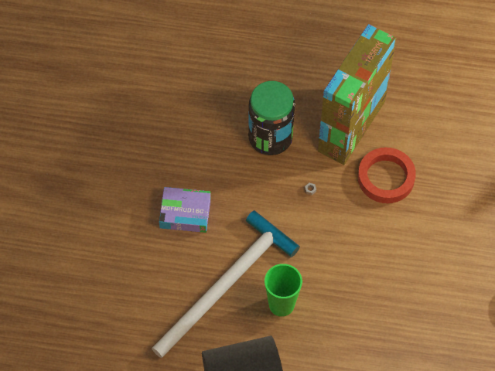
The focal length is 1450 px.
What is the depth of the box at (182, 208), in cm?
271.5
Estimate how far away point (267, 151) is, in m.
2.76
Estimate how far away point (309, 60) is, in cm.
287.5
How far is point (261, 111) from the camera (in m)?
2.65
